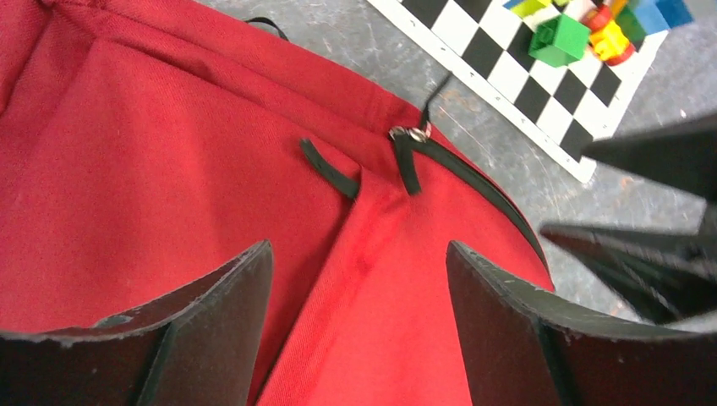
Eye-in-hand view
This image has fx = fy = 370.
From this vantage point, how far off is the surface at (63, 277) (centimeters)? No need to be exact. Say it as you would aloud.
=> Fifteen centimetres
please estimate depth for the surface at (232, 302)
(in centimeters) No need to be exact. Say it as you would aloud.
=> Ten centimetres
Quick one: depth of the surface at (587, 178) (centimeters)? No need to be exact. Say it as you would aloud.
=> Forty-one centimetres
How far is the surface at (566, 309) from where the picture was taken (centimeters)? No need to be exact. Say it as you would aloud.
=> Eight centimetres
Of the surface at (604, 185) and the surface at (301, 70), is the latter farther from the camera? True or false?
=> False
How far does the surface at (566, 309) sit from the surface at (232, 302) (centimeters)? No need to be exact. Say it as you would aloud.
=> Eight centimetres
